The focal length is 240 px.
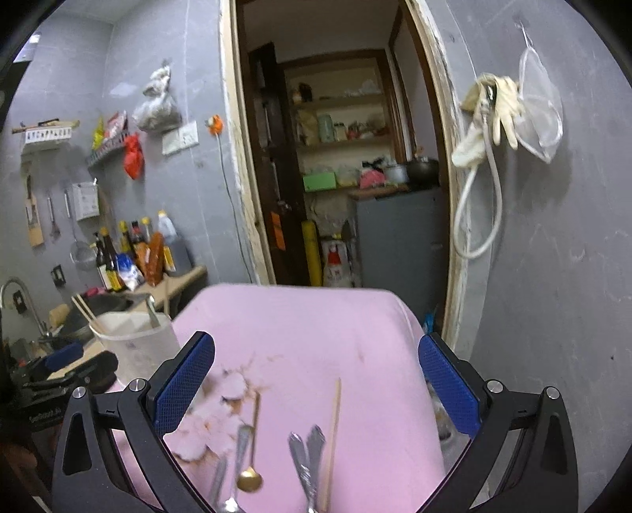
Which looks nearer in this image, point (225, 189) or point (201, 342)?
point (201, 342)

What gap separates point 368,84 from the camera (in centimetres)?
157.6

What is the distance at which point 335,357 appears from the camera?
34.0 centimetres

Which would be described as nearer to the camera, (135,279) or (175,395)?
(175,395)

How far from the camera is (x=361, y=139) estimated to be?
1.77 metres

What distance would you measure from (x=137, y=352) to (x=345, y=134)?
2.03 meters

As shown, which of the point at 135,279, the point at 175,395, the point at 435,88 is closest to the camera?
the point at 175,395

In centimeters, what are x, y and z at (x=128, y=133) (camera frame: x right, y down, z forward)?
(-80.6, -57.0, 71.3)

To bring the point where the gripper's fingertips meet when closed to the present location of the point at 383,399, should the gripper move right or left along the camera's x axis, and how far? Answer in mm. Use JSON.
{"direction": "right", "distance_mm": 82}

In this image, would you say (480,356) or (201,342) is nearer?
(201,342)

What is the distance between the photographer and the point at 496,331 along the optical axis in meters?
0.65

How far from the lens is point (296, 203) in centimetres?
166.9

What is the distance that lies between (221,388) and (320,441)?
0.17 metres

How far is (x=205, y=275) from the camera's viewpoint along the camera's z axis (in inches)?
35.48

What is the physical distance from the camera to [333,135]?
71.26 inches

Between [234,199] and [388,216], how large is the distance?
69.0cm

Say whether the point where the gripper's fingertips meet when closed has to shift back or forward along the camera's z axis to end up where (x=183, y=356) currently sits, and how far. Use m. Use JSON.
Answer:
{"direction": "back", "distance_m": 0.050}

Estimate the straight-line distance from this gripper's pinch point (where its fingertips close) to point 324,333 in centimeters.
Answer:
28.5

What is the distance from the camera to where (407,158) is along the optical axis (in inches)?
67.31

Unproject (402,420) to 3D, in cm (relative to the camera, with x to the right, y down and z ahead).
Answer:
(9.8, 17.3, 21.2)

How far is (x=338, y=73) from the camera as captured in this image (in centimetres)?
162.6

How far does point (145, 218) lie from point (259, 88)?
3.637 ft

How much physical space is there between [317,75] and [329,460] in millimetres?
2353

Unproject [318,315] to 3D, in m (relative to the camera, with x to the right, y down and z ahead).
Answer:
(0.010, 0.099, 0.455)

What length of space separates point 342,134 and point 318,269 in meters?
1.14

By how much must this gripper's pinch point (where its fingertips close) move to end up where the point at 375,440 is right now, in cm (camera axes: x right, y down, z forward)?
(6.3, 14.7, 6.8)

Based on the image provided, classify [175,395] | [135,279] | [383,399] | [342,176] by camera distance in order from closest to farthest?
1. [175,395]
2. [383,399]
3. [135,279]
4. [342,176]
